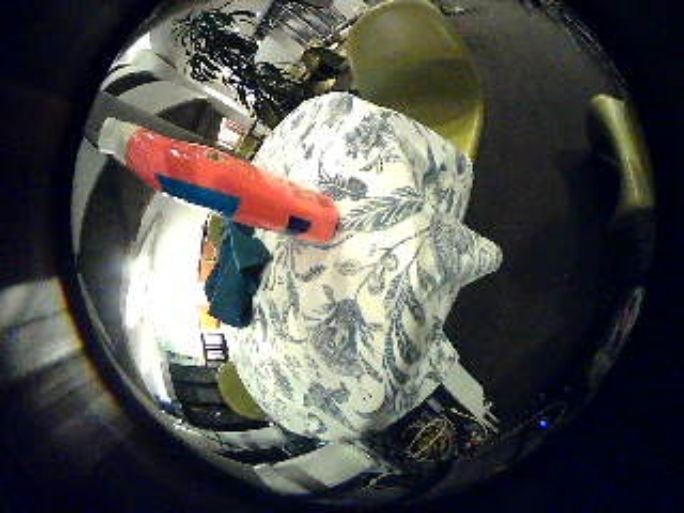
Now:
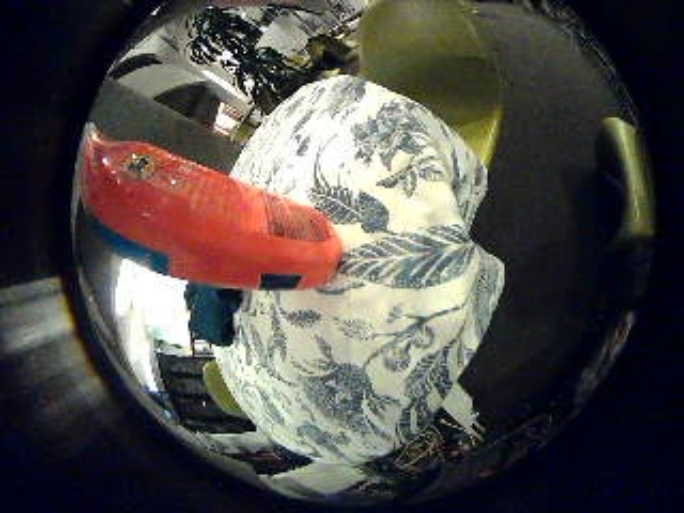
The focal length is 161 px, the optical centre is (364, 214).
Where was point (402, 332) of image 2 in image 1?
[378, 261]
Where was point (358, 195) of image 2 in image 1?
[348, 179]
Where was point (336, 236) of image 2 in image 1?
[335, 207]
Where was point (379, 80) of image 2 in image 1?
[370, 89]
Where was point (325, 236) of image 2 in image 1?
[327, 205]
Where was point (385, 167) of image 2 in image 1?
[365, 159]
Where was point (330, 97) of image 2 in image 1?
[327, 111]
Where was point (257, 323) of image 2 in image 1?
[274, 295]
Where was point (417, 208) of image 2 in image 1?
[383, 180]
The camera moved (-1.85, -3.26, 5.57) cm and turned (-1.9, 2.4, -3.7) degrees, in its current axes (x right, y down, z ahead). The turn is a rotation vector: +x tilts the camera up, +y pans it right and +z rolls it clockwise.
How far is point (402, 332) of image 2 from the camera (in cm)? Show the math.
Same point in image 1: (378, 261)
Lens distortion: too large to triangulate
Depth by eye ≈ 7.9 cm
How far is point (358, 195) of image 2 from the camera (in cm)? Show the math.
Same point in image 1: (348, 179)
Lens distortion: small
Corrected for the turn = (348, 179) rotated by (1.9, -2.4, 3.7) degrees = (344, 172)
Disparity in y = 172 - 195 = -23 px
Pixels from centre = 172 - 214 = -42 px
Depth = (focal length × move down - pixels from centre × move ahead) / disparity = (161 × (-3.26) - (-42) × 5.57) / (-23) = (-524.86 - (-233.94)) / (-23) = -290.92 / (-23) = 12.6 cm
